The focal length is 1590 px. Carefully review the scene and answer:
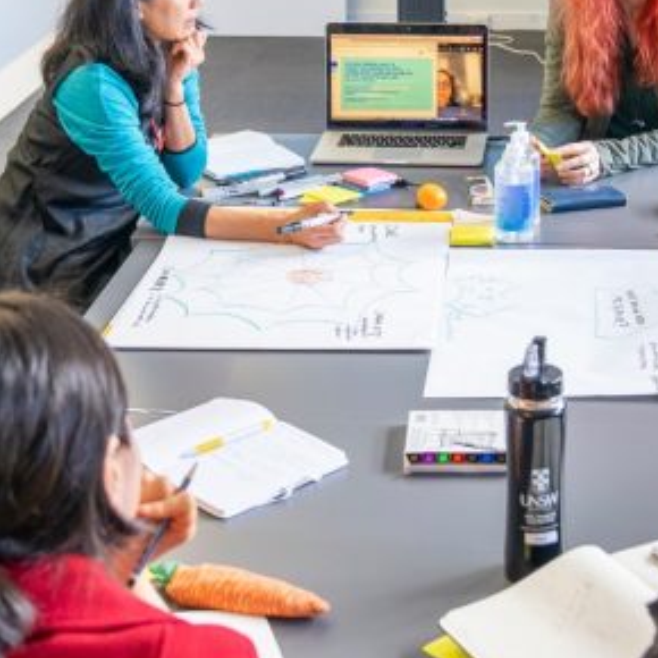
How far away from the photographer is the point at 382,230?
2.64 m

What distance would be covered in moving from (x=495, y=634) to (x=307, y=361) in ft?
2.42

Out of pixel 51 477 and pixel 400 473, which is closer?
pixel 51 477

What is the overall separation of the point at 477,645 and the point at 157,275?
1.14 m

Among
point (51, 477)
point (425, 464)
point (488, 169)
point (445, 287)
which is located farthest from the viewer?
point (488, 169)

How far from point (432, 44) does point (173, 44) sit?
518mm

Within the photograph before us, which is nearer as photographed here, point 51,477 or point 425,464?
point 51,477

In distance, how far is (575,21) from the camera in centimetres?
311

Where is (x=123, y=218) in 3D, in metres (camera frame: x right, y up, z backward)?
(-0.37, 0.20, -2.91)

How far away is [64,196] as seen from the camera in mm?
2839

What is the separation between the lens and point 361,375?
6.95ft

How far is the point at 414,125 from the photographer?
3.13 m

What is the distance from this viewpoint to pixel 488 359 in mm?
2135

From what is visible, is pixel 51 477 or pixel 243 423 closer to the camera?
pixel 51 477

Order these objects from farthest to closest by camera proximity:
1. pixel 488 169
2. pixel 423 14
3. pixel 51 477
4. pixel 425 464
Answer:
pixel 423 14 → pixel 488 169 → pixel 425 464 → pixel 51 477

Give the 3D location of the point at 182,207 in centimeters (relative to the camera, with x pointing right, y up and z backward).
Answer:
(-24, 20, -267)

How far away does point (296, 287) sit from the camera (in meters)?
2.42

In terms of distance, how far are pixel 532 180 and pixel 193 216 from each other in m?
0.56

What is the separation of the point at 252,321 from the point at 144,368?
8.1 inches

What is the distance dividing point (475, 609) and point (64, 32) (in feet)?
5.39

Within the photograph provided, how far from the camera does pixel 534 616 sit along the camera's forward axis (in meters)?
1.52

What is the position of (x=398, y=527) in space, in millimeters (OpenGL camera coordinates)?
(75, -213, -1728)

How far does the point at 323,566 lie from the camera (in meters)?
1.66
